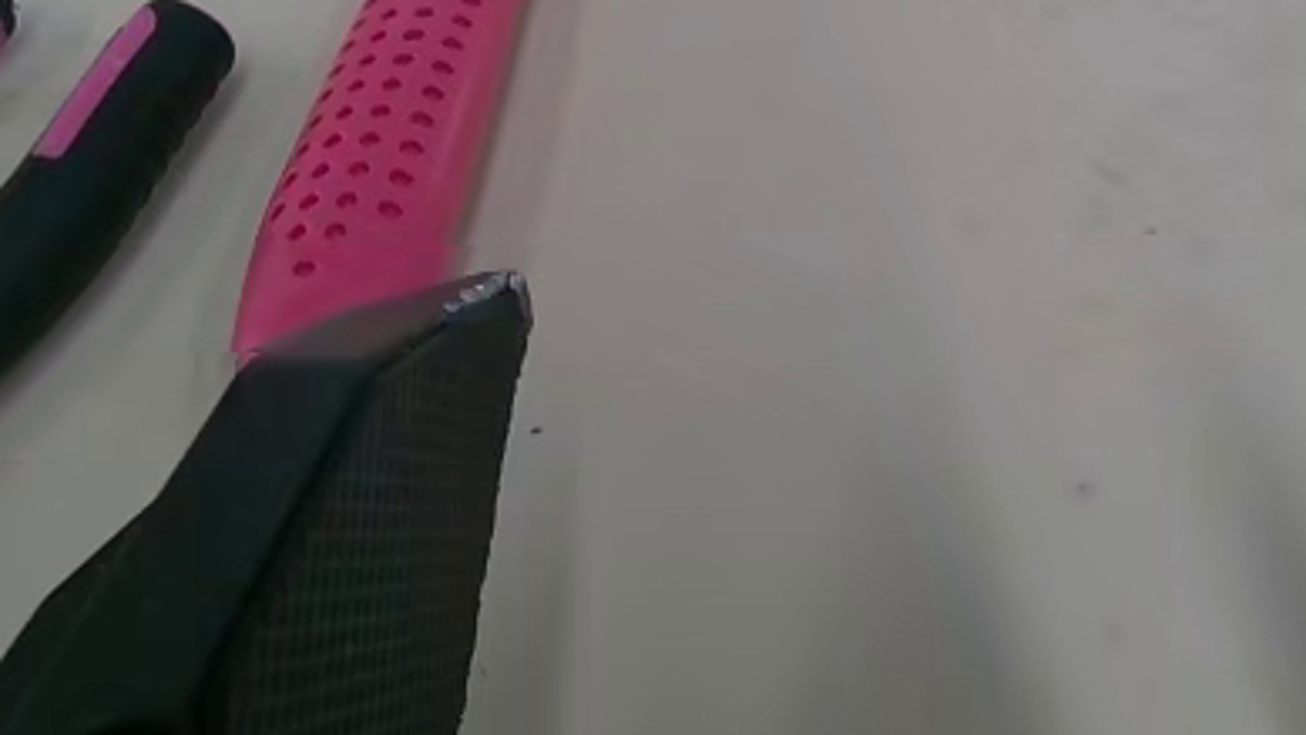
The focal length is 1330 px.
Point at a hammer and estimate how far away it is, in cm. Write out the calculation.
Pixel: (407, 105)
Endpoints: (331, 72), (491, 121)
Apparent size = sqrt((491 - 331)^2 + (121 - 72)^2) = 167 px
True size ≈ 2.1 cm
Depth = focal length * true size / apparent size = 1330 * 2.1 / 167 = 16.7 cm
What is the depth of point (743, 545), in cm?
13.6
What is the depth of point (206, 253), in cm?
16.7
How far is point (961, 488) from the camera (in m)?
0.140
